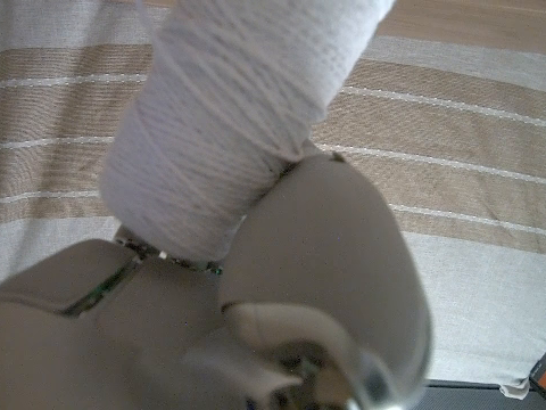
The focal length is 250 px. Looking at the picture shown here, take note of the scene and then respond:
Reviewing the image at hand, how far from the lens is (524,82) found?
0.60 metres

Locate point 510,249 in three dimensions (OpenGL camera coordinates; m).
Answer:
(0.566, -0.103, -0.701)

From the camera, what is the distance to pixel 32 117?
439mm

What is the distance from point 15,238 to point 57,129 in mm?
264

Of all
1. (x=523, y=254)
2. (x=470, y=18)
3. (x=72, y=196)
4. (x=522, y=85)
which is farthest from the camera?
(x=523, y=254)

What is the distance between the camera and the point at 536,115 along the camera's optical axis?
624 mm

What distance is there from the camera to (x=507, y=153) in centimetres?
63.5

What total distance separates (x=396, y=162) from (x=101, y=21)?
0.64 meters

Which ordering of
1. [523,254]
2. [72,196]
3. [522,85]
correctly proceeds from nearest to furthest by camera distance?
[72,196]
[522,85]
[523,254]

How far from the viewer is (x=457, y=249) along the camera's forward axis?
0.68m

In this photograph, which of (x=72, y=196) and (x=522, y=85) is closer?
(x=72, y=196)

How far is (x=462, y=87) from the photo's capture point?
58.0 cm

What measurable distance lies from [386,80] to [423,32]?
0.09 meters

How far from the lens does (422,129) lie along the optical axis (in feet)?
1.93

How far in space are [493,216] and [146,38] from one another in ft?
2.74

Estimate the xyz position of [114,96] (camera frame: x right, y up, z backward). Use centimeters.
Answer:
(-31.0, 19.6, -45.6)

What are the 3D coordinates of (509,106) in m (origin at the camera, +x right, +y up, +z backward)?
(0.484, 0.189, -0.609)

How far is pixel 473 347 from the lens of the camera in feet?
2.58

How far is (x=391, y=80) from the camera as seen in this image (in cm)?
54.9

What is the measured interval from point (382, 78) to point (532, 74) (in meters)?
0.31

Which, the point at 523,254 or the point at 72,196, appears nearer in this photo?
the point at 72,196

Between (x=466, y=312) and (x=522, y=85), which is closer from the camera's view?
(x=522, y=85)

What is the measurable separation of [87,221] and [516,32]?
33.46 inches
